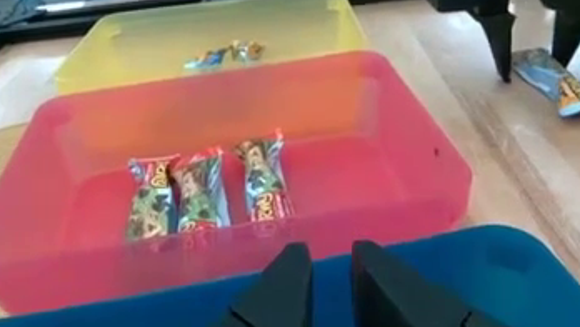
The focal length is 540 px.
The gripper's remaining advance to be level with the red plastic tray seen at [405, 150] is 25.2 centimeters.
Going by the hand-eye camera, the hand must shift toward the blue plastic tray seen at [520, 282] down.
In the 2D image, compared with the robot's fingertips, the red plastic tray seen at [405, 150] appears higher.
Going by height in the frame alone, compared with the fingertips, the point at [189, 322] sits lower.
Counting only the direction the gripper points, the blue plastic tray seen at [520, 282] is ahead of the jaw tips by 10.0 centimeters.
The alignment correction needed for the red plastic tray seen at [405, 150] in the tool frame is 7.7 centimeters to the right and 6.1 centimeters down.
